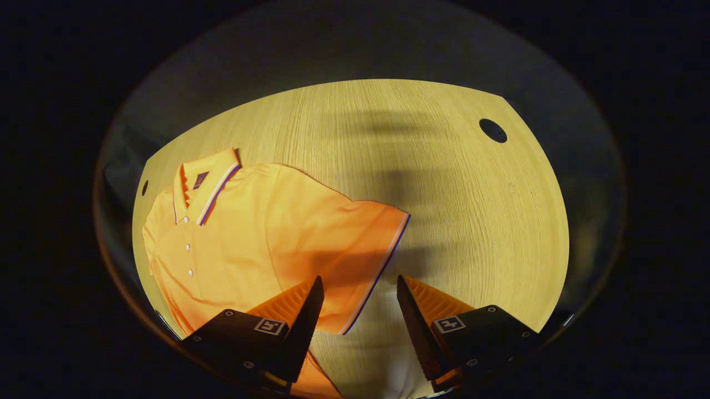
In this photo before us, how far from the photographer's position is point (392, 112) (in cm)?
20.5

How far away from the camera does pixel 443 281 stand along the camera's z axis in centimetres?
14.2

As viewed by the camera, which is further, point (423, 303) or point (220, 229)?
point (220, 229)

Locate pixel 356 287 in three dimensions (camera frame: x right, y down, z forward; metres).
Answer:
(0.001, 0.086, 0.146)

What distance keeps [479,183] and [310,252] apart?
0.200 meters

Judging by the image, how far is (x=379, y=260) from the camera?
0.153 metres

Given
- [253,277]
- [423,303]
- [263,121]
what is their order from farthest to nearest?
[263,121]
[253,277]
[423,303]

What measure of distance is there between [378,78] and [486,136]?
0.677 ft

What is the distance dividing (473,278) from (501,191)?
121mm

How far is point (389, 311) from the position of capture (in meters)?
0.137

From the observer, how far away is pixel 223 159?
0.184 meters

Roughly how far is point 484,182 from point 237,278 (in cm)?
30.1

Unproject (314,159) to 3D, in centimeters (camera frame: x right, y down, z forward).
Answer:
(-4.6, -5.7, 18.9)

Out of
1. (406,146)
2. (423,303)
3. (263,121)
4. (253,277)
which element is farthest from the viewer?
(263,121)

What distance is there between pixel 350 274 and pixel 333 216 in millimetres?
64

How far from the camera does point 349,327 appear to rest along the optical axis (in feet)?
0.435

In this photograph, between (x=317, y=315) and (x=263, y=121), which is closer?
(x=317, y=315)

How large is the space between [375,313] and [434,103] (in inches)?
12.29

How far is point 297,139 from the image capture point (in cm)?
20.0

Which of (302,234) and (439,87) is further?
(439,87)

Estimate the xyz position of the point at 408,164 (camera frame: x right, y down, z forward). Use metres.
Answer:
(0.056, -0.048, 0.181)

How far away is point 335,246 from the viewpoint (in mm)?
159

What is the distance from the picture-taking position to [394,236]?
0.159m
